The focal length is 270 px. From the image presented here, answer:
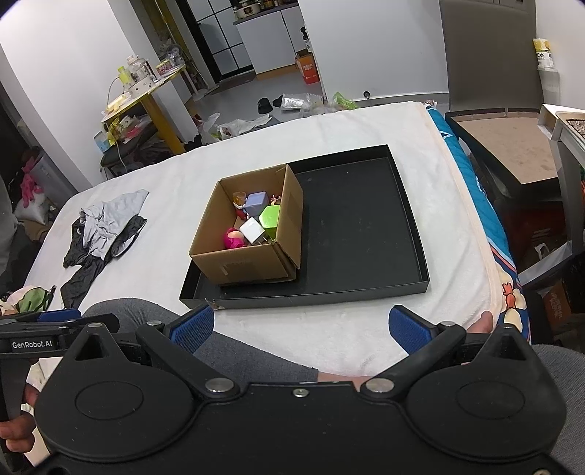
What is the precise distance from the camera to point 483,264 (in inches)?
14.37

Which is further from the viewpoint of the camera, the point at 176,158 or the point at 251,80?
the point at 251,80

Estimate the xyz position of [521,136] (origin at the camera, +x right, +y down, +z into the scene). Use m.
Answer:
(0.632, -0.299, 0.545)

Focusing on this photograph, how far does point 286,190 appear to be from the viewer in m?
0.458

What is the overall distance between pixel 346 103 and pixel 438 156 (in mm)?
1168

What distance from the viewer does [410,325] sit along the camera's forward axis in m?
0.103

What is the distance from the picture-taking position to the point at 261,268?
41.9 cm

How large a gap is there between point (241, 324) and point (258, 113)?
200.3 cm

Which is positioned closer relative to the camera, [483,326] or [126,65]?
[483,326]

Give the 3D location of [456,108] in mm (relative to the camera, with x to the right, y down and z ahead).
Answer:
(504, -428, 701)

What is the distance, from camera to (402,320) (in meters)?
0.109

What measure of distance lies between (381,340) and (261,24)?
2.937m

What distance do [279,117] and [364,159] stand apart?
4.844ft

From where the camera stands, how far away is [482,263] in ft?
1.199

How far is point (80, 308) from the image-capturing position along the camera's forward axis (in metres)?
0.599

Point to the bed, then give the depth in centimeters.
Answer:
(329, 336), 39.1 centimeters

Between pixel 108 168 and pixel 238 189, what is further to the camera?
pixel 108 168

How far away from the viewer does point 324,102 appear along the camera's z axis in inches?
65.72
